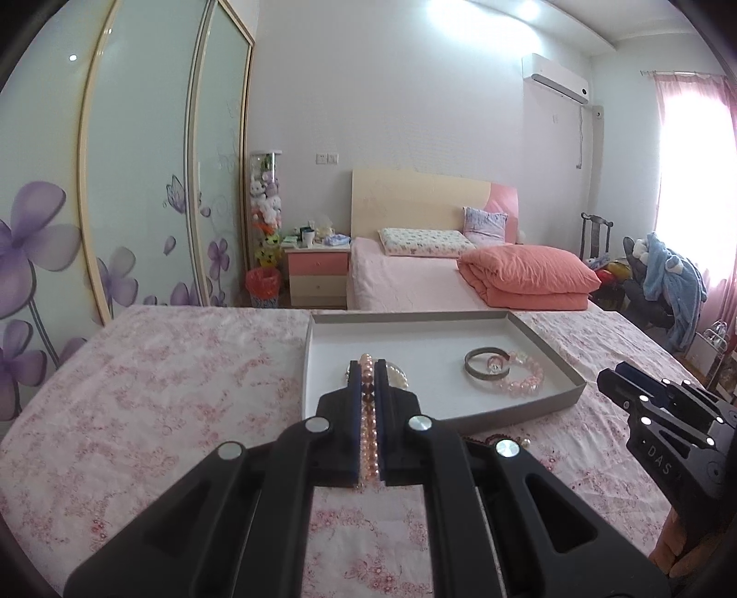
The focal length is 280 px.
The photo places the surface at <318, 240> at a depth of 2.04 m.
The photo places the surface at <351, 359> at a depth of 0.35 m.
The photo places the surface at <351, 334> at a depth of 0.40 m.
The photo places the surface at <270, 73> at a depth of 1.63 m.
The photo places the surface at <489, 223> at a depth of 2.10 m.
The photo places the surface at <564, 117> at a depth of 1.90 m.
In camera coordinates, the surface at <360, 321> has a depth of 0.41 m.
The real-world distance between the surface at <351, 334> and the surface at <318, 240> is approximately 1.74 m.
